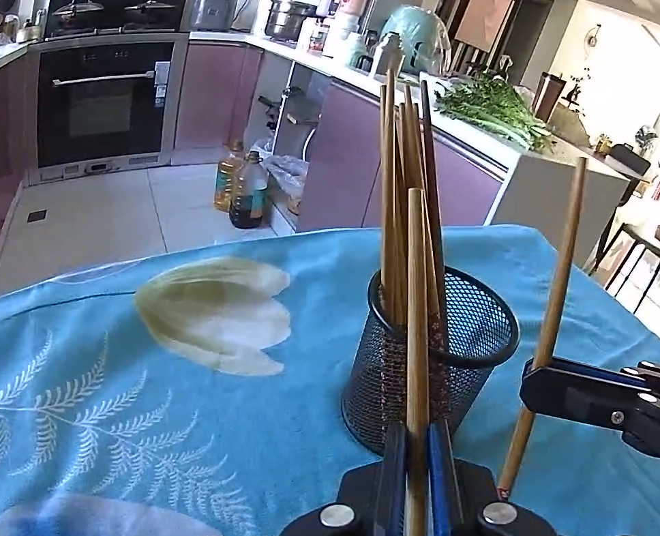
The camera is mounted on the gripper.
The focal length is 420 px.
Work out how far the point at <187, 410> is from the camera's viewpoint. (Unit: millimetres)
242 mm
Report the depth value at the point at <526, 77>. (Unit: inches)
147.0 in
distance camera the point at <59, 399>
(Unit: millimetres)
217 mm
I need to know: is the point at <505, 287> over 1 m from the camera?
no
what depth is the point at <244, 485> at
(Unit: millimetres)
208 mm
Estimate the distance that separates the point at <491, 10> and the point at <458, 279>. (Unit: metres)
3.851 m
